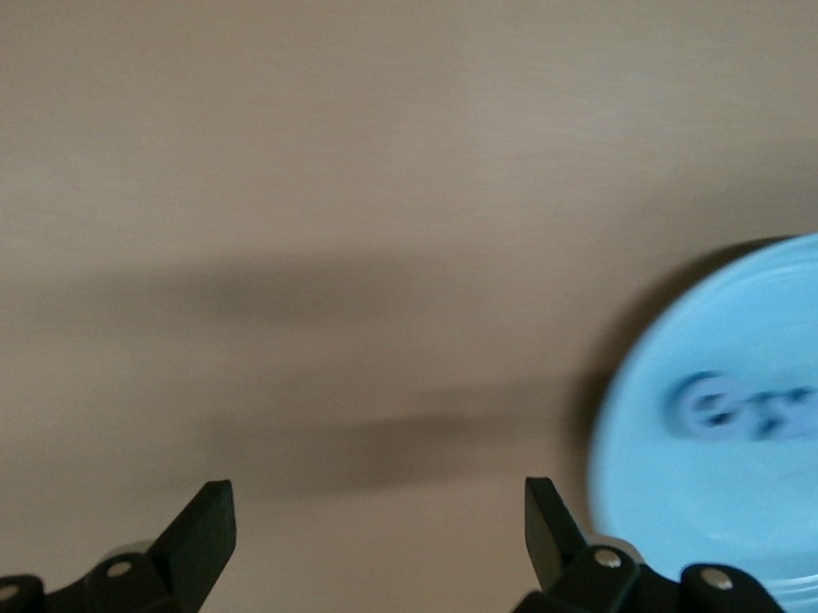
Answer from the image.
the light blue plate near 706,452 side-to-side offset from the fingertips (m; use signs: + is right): 0.150
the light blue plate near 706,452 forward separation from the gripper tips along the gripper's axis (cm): 6.4
